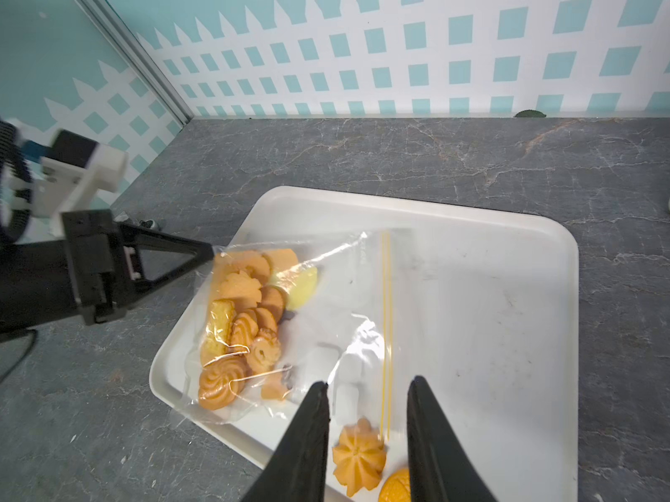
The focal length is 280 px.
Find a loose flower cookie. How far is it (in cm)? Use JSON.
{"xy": [358, 457], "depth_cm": 21.2}
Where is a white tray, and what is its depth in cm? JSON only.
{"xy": [491, 304], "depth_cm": 25.8}
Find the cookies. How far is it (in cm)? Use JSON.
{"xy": [242, 313], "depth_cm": 27.9}
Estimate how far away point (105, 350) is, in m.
0.348
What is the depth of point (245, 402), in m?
0.263
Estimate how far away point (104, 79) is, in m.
0.570
